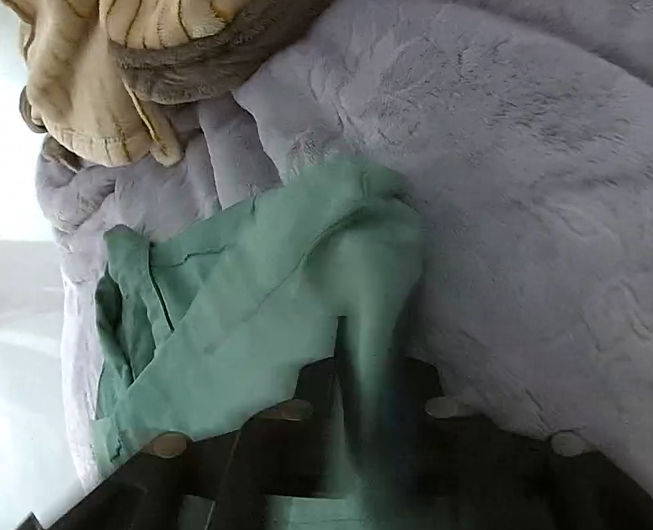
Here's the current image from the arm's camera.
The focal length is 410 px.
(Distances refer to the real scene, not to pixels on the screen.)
[INFO] pixel (206, 165) → pixel (164, 51) length: 11 centimeters
[INFO] 3D dist pixel (228, 4) to pixel (607, 262): 17 centimeters
[INFO] pixel (630, 415) vs pixel (206, 165) nearer camera: pixel (630, 415)
[INFO] viewer distance to pixel (88, 46): 21 centimeters
[INFO] greater camera distance (pixel (164, 51), pixel (607, 262)): pixel (164, 51)
[INFO] distance from camera to pixel (118, 64): 18 centimeters
[INFO] depth of pixel (228, 4): 15 centimeters
